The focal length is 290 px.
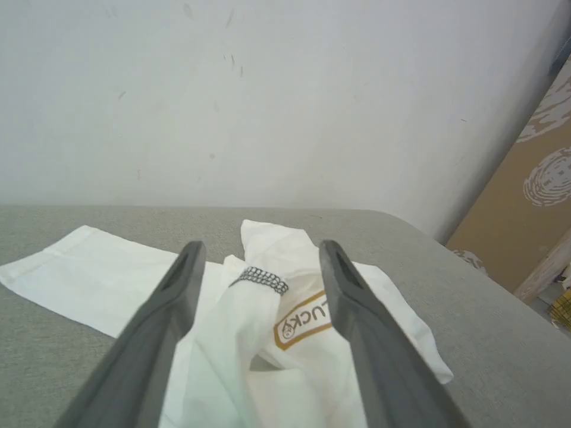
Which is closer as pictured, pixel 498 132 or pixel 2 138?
pixel 2 138

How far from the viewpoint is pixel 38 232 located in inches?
11.34

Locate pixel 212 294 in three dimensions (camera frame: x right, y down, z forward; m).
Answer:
(-0.068, 0.075, 0.268)

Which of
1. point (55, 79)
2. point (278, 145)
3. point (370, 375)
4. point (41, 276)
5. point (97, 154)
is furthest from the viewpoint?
point (278, 145)

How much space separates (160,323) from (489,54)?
924 millimetres

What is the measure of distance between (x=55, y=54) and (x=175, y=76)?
0.520ft

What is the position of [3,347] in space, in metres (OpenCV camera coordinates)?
(-0.184, 0.087, 0.175)

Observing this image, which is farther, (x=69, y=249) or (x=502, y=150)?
(x=502, y=150)

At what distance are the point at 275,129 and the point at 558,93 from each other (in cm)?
73.9

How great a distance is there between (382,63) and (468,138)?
439mm

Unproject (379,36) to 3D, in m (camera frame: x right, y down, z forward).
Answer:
(0.178, -0.339, 0.551)

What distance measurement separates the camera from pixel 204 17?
414 millimetres

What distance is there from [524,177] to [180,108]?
934 mm

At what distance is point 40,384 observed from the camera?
0.541 feet

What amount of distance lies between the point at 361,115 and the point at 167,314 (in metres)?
0.646

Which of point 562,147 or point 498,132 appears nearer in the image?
point 562,147

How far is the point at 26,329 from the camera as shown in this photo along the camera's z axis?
0.190 metres

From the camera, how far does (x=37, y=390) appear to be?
0.162 meters

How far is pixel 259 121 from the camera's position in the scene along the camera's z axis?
54.6 cm

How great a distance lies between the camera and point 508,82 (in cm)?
79.2

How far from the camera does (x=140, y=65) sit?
0.413 m

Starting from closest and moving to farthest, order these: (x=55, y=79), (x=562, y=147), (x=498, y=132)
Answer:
1. (x=55, y=79)
2. (x=562, y=147)
3. (x=498, y=132)

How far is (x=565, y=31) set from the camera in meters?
0.777
